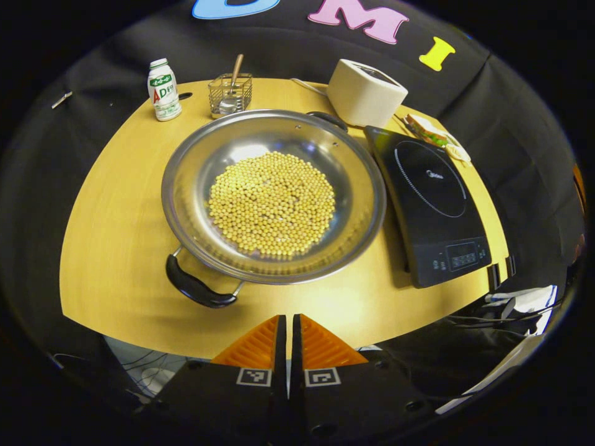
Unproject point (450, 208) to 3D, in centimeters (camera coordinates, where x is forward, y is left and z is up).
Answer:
(29.6, -29.2, 3.3)

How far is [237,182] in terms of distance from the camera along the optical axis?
0.870 ft

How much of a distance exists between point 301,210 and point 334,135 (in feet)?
0.45

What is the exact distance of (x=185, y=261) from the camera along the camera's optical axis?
22.5cm

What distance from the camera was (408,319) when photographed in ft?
0.80

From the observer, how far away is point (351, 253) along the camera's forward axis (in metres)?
0.20

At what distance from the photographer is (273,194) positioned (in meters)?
0.27

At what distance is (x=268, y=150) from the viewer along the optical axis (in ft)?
0.94

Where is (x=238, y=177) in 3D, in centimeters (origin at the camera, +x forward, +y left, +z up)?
(26.8, 8.3, 7.4)

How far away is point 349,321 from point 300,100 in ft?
1.96

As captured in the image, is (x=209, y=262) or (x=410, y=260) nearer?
(x=209, y=262)

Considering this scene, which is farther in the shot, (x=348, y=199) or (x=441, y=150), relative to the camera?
(x=441, y=150)

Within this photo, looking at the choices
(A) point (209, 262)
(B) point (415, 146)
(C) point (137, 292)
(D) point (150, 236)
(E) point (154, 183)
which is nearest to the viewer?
(A) point (209, 262)

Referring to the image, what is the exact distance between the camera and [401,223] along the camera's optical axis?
26.7 cm

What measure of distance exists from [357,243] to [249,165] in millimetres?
195

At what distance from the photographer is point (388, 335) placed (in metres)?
0.23

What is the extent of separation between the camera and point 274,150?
290mm

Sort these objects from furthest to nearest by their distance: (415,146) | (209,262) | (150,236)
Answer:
(415,146), (150,236), (209,262)

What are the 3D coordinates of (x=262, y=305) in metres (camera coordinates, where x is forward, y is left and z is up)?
(0.222, 0.042, -0.114)

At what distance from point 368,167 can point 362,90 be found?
24.7 centimetres

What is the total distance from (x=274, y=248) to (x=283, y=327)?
0.13 m

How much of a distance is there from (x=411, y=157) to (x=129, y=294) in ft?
1.81

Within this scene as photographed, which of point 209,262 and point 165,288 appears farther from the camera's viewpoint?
point 165,288
